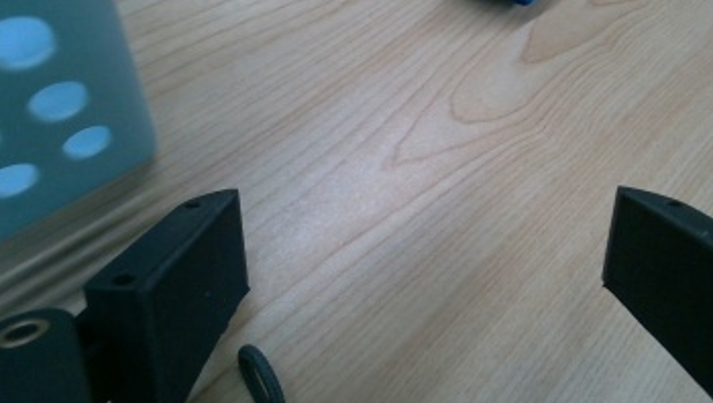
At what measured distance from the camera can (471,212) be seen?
13.2cm

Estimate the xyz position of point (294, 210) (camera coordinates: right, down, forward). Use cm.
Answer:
(-1.7, 0.2, 12.2)

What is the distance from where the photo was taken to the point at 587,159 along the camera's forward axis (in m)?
0.149

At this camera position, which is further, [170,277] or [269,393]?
[269,393]

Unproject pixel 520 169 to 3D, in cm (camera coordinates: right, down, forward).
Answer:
(5.4, -1.0, 14.2)

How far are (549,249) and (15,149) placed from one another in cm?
13.2

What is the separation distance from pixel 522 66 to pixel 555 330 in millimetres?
96

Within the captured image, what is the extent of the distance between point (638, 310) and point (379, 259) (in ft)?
0.202

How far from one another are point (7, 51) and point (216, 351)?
0.235 feet

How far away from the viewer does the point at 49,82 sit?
7.5 centimetres

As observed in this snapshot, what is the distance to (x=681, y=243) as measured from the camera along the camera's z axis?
2.88 inches

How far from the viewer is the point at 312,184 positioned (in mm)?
126

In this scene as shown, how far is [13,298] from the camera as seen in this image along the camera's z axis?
10.2 cm

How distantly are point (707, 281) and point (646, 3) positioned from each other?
0.591ft

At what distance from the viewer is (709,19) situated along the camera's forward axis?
7.82 inches

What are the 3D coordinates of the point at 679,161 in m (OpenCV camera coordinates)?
(0.121, -0.015, 0.157)

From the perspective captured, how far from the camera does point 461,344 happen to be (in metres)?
0.116

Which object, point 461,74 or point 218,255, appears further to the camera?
point 461,74

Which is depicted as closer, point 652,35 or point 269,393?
point 269,393

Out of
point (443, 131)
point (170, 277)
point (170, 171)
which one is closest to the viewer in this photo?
point (170, 277)

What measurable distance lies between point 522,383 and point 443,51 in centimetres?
11.0

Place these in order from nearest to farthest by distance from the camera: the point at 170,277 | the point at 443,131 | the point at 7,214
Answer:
1. the point at 170,277
2. the point at 7,214
3. the point at 443,131

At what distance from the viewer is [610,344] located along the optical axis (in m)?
0.123
